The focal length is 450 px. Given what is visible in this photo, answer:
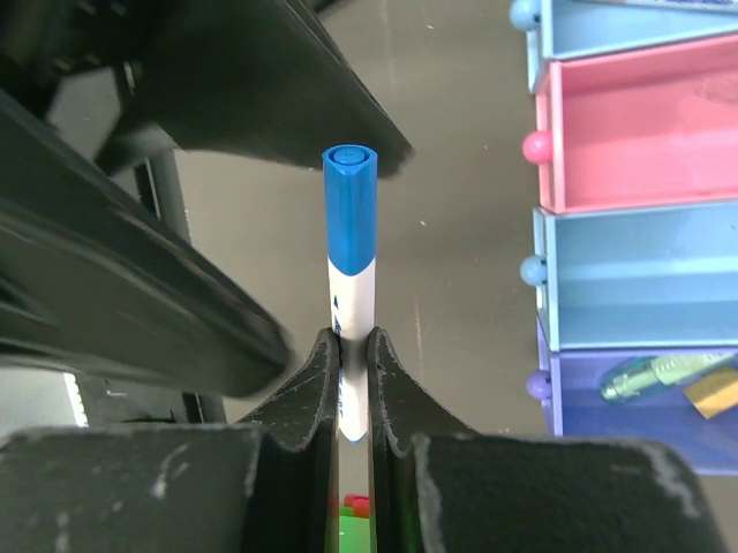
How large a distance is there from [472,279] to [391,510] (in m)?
0.282

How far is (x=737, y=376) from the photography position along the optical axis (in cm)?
27.7

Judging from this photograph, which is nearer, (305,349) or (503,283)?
(503,283)

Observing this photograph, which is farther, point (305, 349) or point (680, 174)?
point (305, 349)

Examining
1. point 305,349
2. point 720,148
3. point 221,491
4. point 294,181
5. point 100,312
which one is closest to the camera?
point 221,491

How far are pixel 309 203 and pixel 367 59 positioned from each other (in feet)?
0.358

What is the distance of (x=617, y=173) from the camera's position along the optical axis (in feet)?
0.930

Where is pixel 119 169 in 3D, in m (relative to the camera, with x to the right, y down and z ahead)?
(-0.096, -0.042, 0.172)

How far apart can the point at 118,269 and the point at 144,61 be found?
0.113 m

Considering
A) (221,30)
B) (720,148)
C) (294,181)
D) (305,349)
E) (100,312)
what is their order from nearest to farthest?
1. (100,312)
2. (221,30)
3. (720,148)
4. (294,181)
5. (305,349)

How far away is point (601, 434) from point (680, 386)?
0.225 ft

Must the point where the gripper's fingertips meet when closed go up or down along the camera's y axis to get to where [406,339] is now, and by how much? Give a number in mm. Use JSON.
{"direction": "down", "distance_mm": 25}

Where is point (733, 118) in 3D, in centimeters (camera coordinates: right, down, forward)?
(21.5, -9.6, 26.3)

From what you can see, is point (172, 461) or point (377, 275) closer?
point (172, 461)

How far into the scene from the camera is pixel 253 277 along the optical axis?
36.8cm

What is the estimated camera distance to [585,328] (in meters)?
0.271

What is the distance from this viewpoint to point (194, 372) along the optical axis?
68 millimetres

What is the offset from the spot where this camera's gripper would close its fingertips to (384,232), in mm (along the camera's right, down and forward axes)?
(15, -56, 185)

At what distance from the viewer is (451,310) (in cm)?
33.4

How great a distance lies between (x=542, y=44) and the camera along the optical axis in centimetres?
21.8

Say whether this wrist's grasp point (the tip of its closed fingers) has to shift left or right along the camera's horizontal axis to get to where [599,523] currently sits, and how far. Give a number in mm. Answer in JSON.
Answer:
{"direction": "right", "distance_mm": 19}

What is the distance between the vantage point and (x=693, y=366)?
0.927 ft

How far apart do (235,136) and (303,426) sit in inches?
4.28

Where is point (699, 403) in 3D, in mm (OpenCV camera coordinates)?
(209, 78, 282)

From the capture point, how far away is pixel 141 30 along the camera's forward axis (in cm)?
12.7

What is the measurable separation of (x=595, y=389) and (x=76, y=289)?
332mm

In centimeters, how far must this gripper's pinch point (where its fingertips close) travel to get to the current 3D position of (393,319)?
19.9
